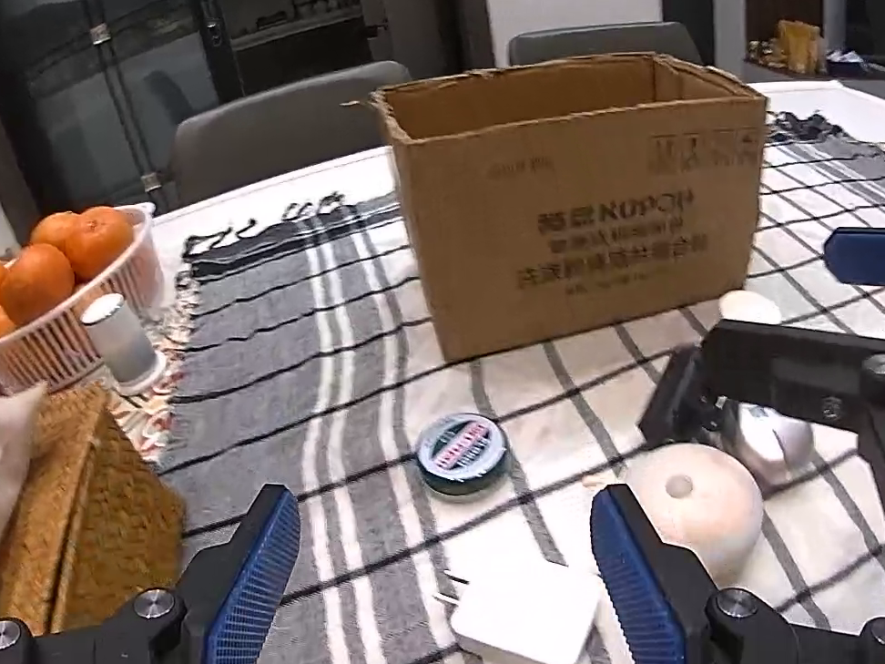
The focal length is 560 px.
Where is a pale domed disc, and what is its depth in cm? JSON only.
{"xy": [697, 507], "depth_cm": 21.7}
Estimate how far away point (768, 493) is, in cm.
24.7
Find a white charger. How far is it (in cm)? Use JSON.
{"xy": [524, 612], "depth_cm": 20.6}
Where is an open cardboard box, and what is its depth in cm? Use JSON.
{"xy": [579, 207], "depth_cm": 30.2}
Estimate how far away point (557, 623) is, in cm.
20.0
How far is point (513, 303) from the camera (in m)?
0.338
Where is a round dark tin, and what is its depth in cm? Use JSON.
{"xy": [462, 453], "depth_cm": 28.3}
